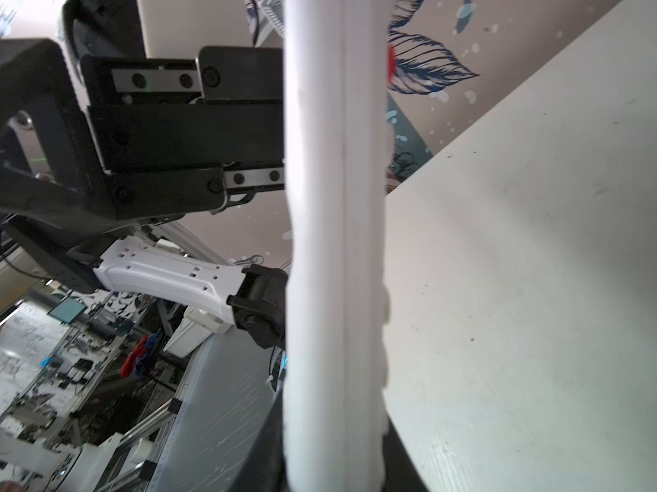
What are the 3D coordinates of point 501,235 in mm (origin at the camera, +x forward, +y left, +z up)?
(319, -200, 12)

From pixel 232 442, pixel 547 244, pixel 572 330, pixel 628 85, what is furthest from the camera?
pixel 232 442

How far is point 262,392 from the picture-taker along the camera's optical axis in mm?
468

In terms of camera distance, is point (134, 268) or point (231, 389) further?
point (231, 389)

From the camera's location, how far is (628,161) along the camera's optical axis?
26.5 centimetres

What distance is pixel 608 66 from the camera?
354mm

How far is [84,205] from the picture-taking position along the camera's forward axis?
115 millimetres

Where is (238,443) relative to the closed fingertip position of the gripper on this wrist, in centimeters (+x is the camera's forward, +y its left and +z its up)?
(33.9, 13.9, -23.9)

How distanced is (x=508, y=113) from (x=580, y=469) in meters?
0.449

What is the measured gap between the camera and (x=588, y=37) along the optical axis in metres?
0.415

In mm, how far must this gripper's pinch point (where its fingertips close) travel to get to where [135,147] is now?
129

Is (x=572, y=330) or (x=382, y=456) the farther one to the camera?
(x=572, y=330)

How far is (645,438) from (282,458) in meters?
0.232

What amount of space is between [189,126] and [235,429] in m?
0.485

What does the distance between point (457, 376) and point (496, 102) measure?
0.524 meters

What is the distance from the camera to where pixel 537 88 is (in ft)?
1.414

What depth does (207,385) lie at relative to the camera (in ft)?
2.098

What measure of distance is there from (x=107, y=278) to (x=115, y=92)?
12.23 inches

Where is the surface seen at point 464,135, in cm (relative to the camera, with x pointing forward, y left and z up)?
(50.0, -24.8, 18.9)

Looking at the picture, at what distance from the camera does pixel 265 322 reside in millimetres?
359

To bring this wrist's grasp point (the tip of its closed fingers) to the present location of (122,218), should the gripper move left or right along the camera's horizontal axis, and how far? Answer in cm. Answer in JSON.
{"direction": "left", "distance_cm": 9.7}

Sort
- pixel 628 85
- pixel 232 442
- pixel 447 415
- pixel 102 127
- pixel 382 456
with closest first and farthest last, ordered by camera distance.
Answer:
pixel 382 456 < pixel 102 127 < pixel 447 415 < pixel 628 85 < pixel 232 442

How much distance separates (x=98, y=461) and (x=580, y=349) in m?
1.032

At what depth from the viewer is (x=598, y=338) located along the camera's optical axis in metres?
0.207

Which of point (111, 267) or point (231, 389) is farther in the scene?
point (231, 389)

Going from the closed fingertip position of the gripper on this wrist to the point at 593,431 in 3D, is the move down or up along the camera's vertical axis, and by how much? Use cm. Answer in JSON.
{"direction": "down", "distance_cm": 6.5}

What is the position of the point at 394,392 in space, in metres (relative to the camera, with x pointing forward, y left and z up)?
(0.301, -0.072, -0.148)
